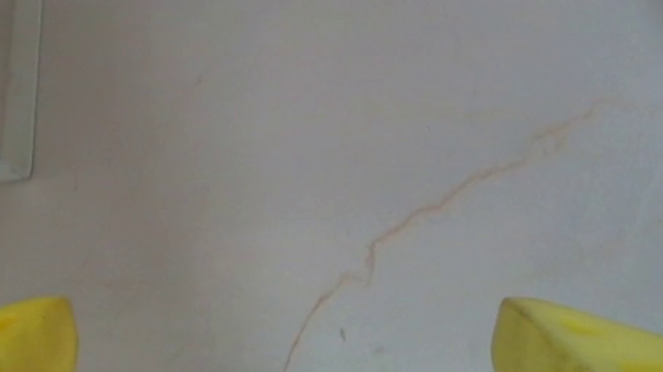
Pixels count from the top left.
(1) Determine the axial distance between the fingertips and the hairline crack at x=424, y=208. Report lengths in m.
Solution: Along the tool axis, the hairline crack at x=424, y=208 sits beyond the tool tip by 0.095 m.
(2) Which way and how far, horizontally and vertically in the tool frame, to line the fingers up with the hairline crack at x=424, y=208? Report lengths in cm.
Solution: To center the hairline crack at x=424, y=208 on the tool axis, the gripper moves 4.9 cm right and 4.3 cm down.
